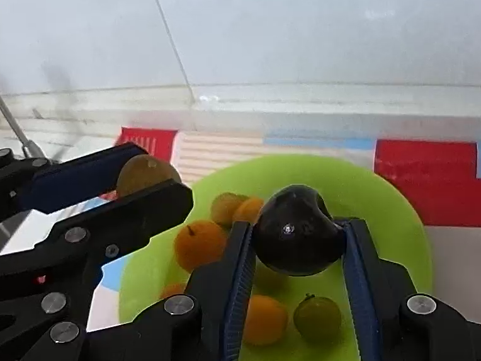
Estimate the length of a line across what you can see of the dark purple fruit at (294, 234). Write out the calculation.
Physical size: about 2.8 cm
Opposite edges: (269, 198), (320, 272)
Size in the image = sqrt((320 - 269)^2 + (272 - 198)^2) = 90 px
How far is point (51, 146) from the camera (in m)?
0.466
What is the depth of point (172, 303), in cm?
7.8
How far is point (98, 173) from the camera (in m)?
0.145
